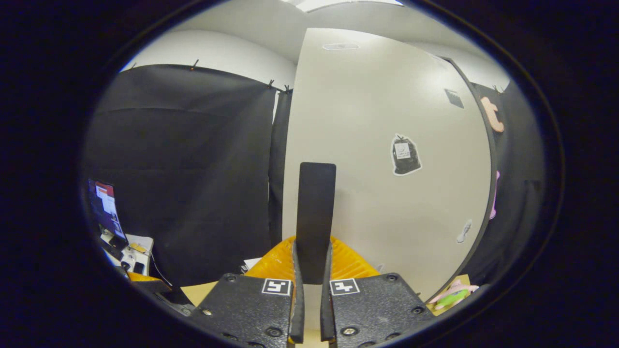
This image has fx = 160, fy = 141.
How far back from the lens is the point at (210, 252) (cm)? A rough figure will do.
=> 36
Depth ordering question: the point at (251, 166) in front of the point at (339, 83) relative to the camera? Write 1 for yes and 0 for no.
=> 0
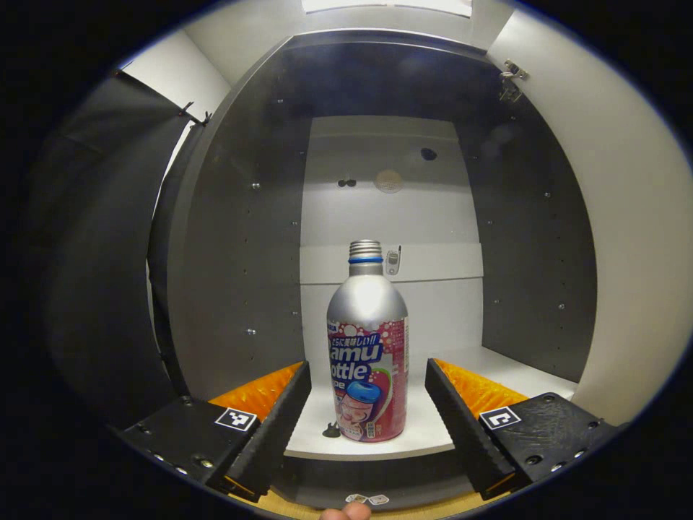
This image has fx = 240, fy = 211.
How far back from the lens is the cabinet near (238, 238) (cm)? A rough figure will do.
=> 19
Depth ordering question: the point at (559, 197) in front of the point at (484, 250) relative to the camera? Write 1 for yes and 0 for no.
=> 1
